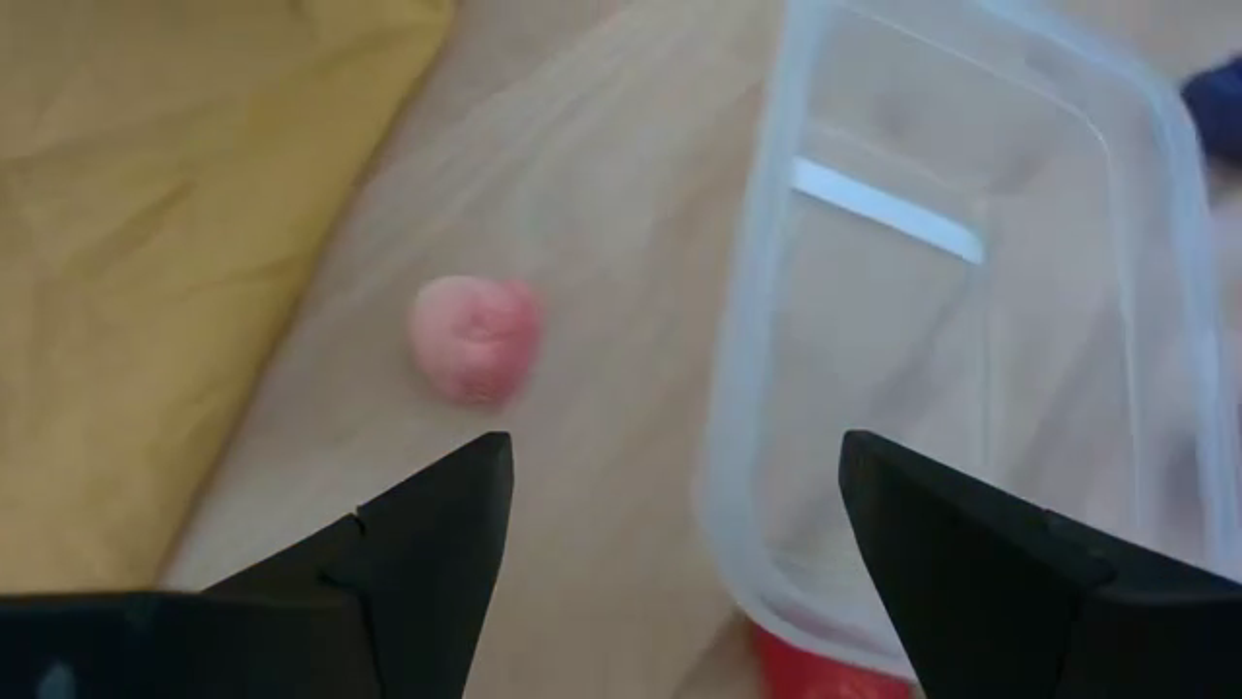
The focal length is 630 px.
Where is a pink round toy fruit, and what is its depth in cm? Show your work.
Pixel: (476, 329)
Opposite edges: (409, 336), (539, 344)
Size in the image = sqrt((539 - 409)^2 + (344 - 336)^2) = 130 px
Actual size ≈ 2.9 cm
Depth = focal length * actual size / size in the image = 630 * 2.9 / 130 = 14.1 cm
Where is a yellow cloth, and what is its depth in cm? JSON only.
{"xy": [196, 109], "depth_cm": 14.9}
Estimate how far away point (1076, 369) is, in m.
0.203
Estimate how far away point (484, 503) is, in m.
0.089
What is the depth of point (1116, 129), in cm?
24.6
